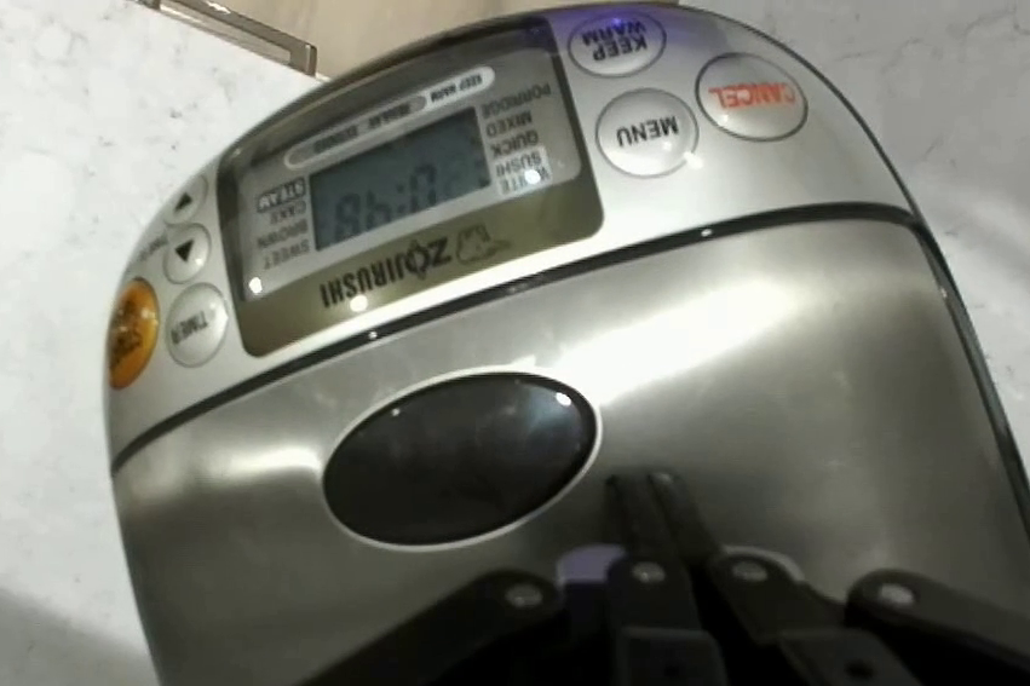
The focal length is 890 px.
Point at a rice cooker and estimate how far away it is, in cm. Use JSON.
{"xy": [548, 267], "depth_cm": 17.7}
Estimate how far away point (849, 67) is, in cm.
32.6
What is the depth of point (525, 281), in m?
0.177
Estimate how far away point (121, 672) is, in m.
0.452
